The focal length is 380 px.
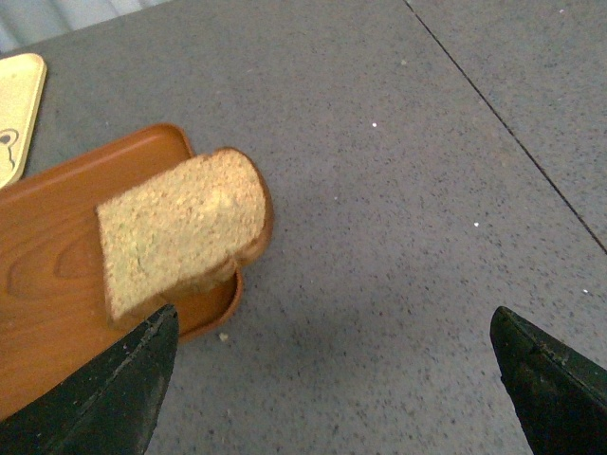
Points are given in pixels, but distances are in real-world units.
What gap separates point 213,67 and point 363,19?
0.18 metres

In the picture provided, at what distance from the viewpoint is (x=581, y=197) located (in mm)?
288

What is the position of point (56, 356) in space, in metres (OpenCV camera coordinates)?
(-0.185, 0.093, 0.279)

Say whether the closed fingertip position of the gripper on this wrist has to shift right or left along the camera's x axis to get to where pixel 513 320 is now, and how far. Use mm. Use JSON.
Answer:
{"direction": "right", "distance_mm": 43}

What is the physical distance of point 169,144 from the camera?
37.4 centimetres

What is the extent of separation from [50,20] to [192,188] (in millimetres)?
413

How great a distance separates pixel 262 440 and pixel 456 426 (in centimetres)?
11.9

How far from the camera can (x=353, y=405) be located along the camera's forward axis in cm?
23.8

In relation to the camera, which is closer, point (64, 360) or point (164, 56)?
point (64, 360)

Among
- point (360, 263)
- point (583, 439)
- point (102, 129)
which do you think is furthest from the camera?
point (102, 129)

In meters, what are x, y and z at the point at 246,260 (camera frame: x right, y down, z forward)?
(-0.042, 0.020, 0.274)

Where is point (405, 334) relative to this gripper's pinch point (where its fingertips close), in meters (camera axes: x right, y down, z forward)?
(0.061, 0.047, 0.155)

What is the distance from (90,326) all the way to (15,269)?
0.331 feet

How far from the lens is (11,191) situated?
0.36m

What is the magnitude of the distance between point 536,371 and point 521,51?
40.1 centimetres

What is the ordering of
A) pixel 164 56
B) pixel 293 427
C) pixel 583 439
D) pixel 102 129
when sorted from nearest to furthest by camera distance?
pixel 583 439, pixel 293 427, pixel 102 129, pixel 164 56

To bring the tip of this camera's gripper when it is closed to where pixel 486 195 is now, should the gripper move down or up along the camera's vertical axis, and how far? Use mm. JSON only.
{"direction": "up", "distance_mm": 51}

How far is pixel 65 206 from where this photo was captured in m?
0.35

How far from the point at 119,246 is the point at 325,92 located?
0.797ft

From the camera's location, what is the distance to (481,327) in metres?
0.25

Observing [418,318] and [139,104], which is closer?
[418,318]

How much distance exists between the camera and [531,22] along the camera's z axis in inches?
15.64

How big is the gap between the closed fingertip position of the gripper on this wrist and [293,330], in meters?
0.17

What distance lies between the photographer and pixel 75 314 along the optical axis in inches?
11.62

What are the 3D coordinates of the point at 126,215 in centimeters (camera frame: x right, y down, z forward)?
(-14.6, -1.3, 30.9)

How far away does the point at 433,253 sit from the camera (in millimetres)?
282
